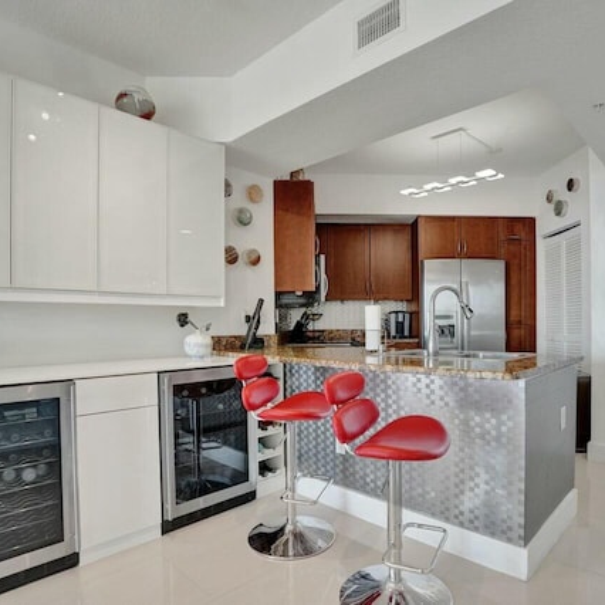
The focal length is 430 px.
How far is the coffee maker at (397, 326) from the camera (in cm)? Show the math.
Opposite edges: (399, 310), (399, 339)
True size ≈ 34.9 cm
Size in the image = 339 − 310 = 29 px
Depth = focal length × true size ÷ size in the image = 430 × 34.9 ÷ 29 = 517.5 cm
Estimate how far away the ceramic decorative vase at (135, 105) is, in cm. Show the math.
Opposite edges: (115, 96), (156, 110)
True size ≈ 27.0 cm
Size in the image = √((156 − 115)² + (110 − 96)²) = 43 px
Depth = focal length × true size ÷ size in the image = 430 × 27.0 ÷ 43 = 270.0 cm
